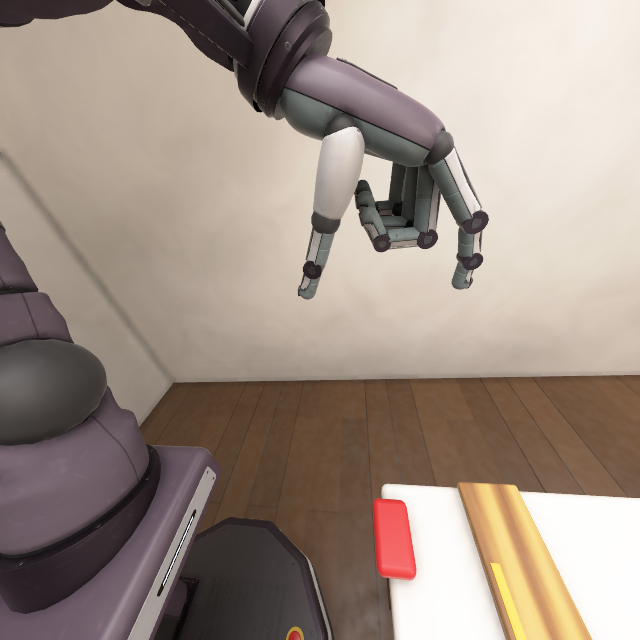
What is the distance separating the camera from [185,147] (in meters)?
0.915

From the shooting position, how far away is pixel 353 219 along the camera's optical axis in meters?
1.001

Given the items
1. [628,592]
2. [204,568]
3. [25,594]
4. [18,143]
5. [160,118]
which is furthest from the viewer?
[18,143]

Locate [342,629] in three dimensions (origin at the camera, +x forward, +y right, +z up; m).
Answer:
(0.756, 0.073, -0.998)

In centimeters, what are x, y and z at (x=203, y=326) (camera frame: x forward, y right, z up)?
(144.9, -72.0, -4.0)

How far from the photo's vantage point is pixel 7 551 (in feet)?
0.775

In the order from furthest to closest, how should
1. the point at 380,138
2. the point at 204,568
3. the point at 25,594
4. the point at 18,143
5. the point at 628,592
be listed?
the point at 18,143
the point at 204,568
the point at 628,592
the point at 25,594
the point at 380,138

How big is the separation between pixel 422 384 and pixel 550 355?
68.8 centimetres

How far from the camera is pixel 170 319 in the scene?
144.5 centimetres

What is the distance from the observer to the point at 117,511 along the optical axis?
276mm

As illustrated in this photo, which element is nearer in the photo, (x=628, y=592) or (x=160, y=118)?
(x=628, y=592)

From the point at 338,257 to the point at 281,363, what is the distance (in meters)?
0.821

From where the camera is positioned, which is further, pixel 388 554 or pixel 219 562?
pixel 219 562

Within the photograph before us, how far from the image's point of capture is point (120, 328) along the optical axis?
1.445m

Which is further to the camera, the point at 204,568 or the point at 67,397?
the point at 204,568

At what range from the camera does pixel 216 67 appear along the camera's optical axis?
30.53 inches

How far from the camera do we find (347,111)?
0.434 feet

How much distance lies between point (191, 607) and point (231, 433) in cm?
74.9

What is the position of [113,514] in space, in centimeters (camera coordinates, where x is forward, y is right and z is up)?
(27.3, -24.0, -22.6)

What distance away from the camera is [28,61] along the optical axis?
817 mm

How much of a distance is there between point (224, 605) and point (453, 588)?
720mm

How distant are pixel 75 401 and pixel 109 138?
1.186 meters

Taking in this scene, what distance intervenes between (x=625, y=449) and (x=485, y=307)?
0.834m
